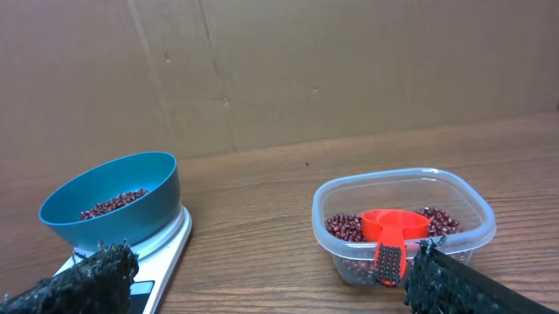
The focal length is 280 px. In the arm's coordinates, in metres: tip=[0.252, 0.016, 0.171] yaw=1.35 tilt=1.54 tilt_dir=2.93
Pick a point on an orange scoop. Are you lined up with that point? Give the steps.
Orange scoop: pixel (393, 226)
Where the gripper would land if lowered straight down: below the picture
Gap right in the picture ≈ 0.086 m
Gap up in the picture ≈ 0.129 m
Picture right, in the arm's axes = (cos(yaw), sin(yaw)) = (cos(1.35), sin(1.35)) = (0.219, 0.976)
Picture up, in the arm's axes = (-sin(yaw), cos(yaw)) = (-0.976, 0.219)
Move = gap right × picture right + gap up × picture up = 0.086 × (0.219, 0.976) + 0.129 × (-0.976, 0.219) = (-0.107, 0.112) m
Goal = tip + move = (0.252, 0.016) + (-0.107, 0.112) = (0.145, 0.128) m
Distance to move = √((-0.107)² + 0.112²) = 0.155 m
Lined up (within 0.02 m)? 0.155 ≥ 0.02, so no
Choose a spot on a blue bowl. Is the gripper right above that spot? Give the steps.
Blue bowl: pixel (144, 170)
Where the gripper would land if lowered straight down: below the picture
Gap right in the picture ≈ -0.232 m
Gap up in the picture ≈ 0.314 m
Picture right, in the arm's axes = (cos(yaw), sin(yaw)) = (cos(1.35), sin(1.35)) = (0.219, 0.976)
Picture up, in the arm's axes = (-sin(yaw), cos(yaw)) = (-0.976, 0.219)
Move = gap right × picture right + gap up × picture up = -0.232 × (0.219, 0.976) + 0.314 × (-0.976, 0.219) = (-0.357, -0.158) m
Goal = tip + move = (0.252, 0.016) + (-0.357, -0.158) = (-0.105, -0.142) m
Distance to move = √((-0.357)² + (-0.158)²) = 0.390 m
Lined up (within 0.02 m)? 0.390 ≥ 0.02, so no
